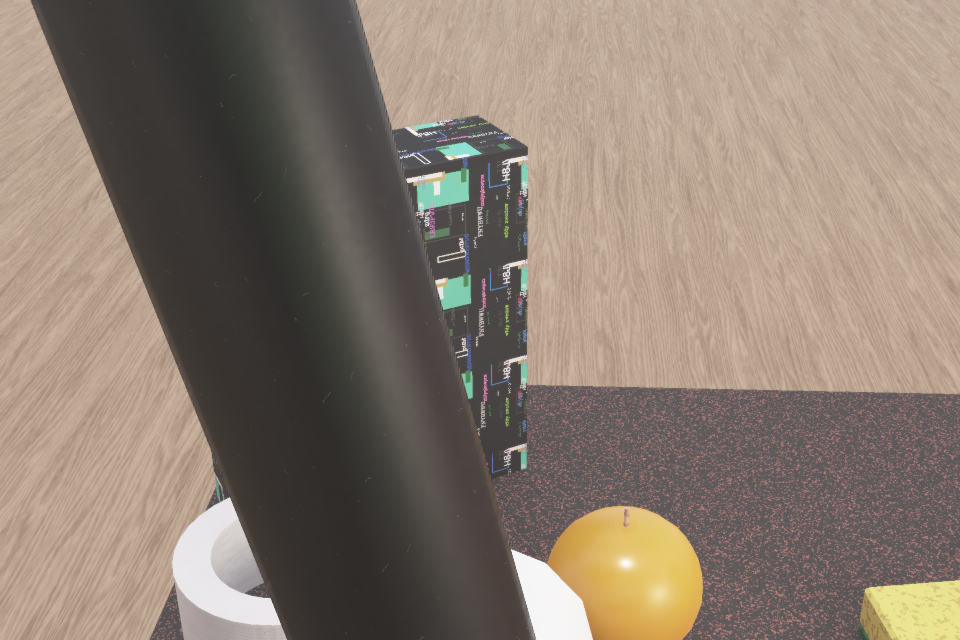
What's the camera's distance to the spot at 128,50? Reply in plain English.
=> Looking through the camera, the spot at 128,50 is about 26.7 centimeters away.
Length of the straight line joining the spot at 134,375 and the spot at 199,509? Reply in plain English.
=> Measured point to point, the spot at 134,375 and the spot at 199,509 are 42.1 centimeters apart.
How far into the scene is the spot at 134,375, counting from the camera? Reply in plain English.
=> The depth at the spot at 134,375 is 208.3 centimeters.
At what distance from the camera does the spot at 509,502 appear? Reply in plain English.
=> The camera is separated from the spot at 509,502 by 72.6 centimeters.
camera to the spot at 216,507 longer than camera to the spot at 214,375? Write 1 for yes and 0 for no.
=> 1
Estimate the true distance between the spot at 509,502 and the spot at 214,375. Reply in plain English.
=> Between the spot at 509,502 and the spot at 214,375, the distance is 43.6 centimeters.
